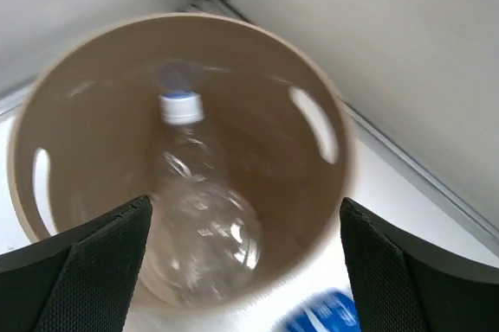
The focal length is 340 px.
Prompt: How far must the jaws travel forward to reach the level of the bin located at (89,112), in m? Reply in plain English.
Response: Looking down the gripper's axis, the fingertips are behind the bin located at (89,112) by 0.092 metres.

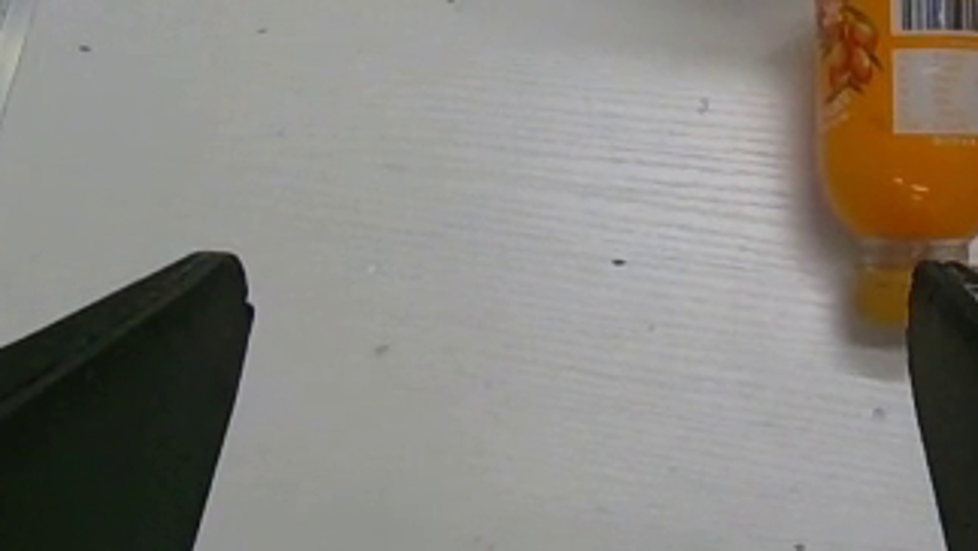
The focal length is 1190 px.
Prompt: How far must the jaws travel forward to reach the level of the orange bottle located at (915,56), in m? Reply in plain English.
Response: Looking down the gripper's axis, the fingertips are behind the orange bottle located at (915,56) by 0.173 metres.

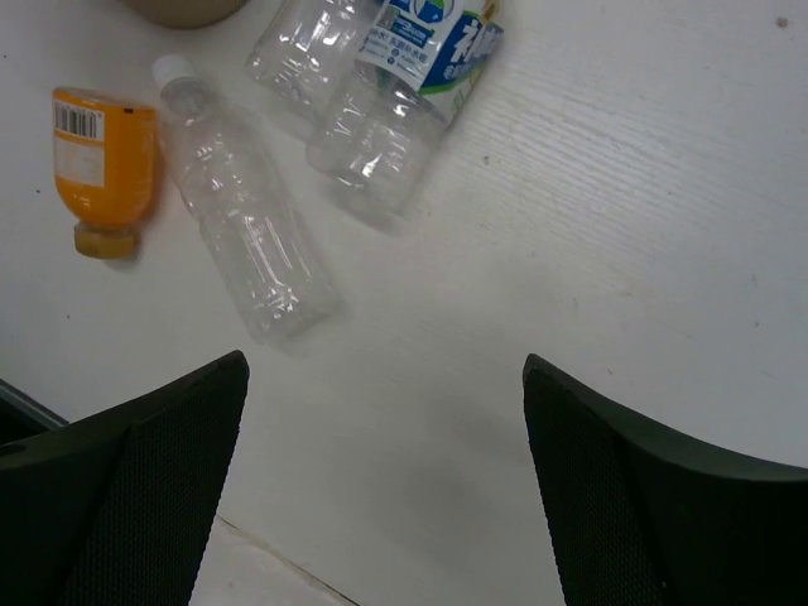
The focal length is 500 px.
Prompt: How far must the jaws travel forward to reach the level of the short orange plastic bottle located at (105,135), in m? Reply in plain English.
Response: Looking down the gripper's axis, the fingertips are behind the short orange plastic bottle located at (105,135) by 0.217 metres.

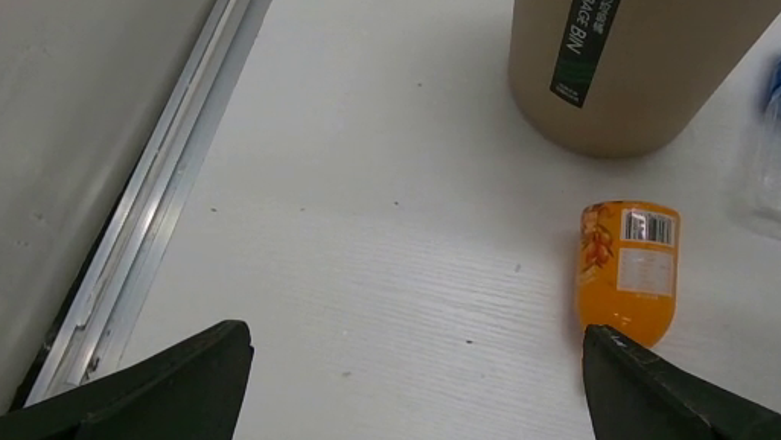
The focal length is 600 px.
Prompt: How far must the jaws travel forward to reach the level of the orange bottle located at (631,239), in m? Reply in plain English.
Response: Looking down the gripper's axis, the fingertips are behind the orange bottle located at (631,239) by 0.165 metres.

